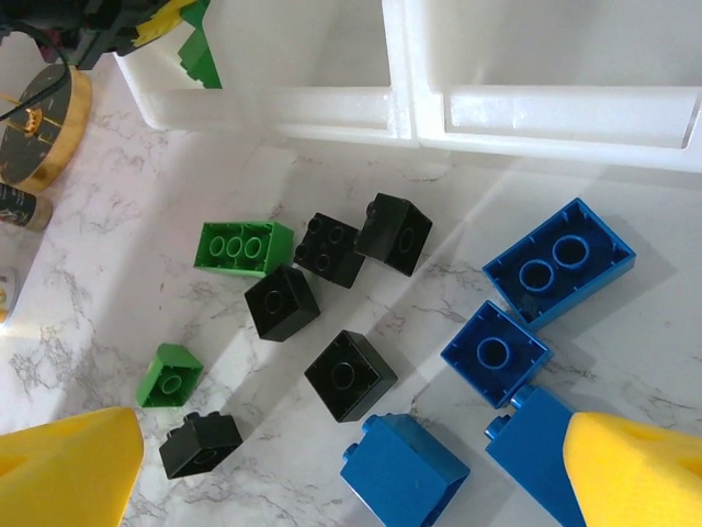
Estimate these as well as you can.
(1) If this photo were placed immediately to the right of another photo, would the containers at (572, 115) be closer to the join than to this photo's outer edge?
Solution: no
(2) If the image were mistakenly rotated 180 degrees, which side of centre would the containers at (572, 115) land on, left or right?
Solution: left
